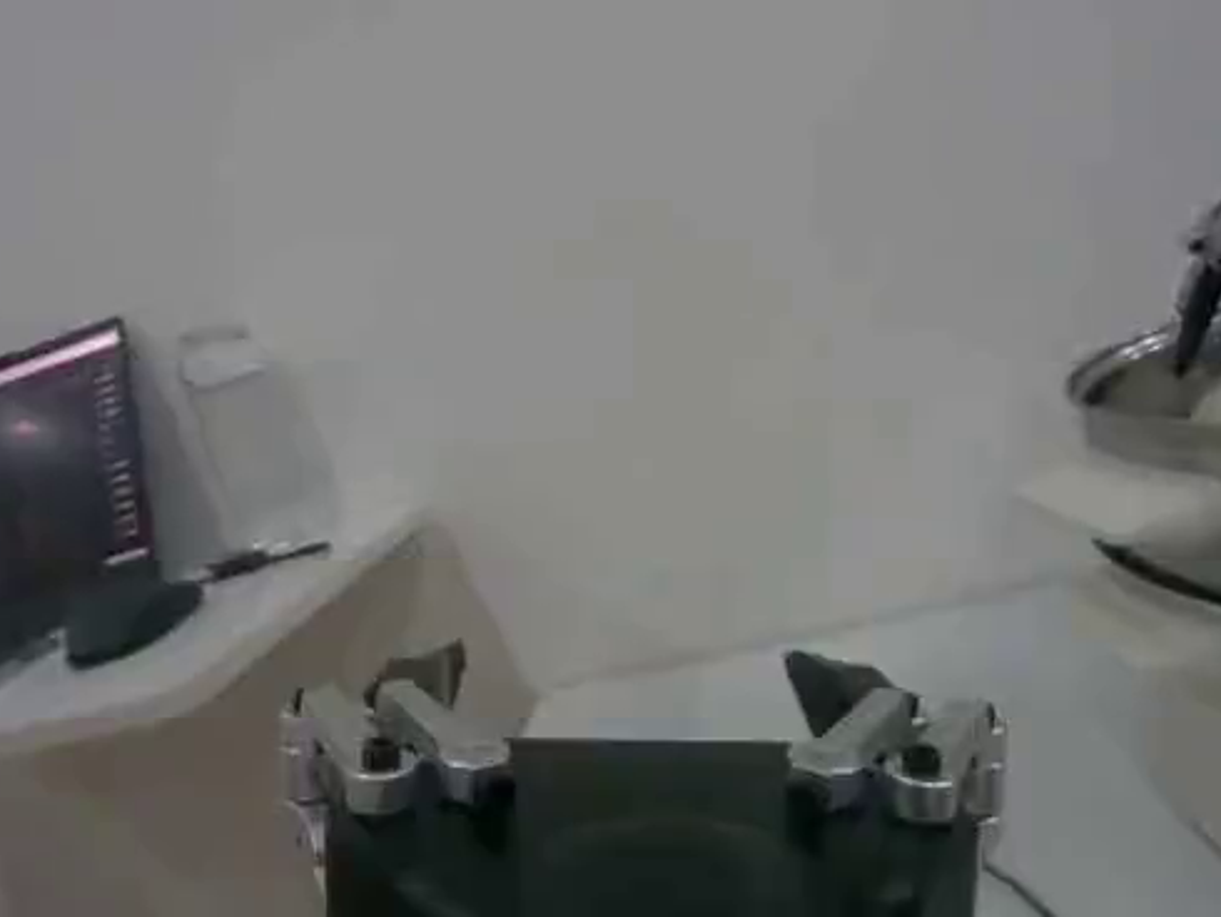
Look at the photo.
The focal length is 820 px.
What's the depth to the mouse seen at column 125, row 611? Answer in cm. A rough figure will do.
54
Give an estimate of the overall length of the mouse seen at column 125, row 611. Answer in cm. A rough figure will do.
10
